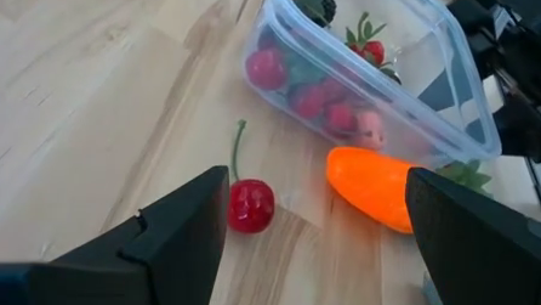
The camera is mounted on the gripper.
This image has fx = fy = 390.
How far from the tips of my gripper is the red cherry at 251,205? Tell me briefly. That's about 5.4 centimeters.
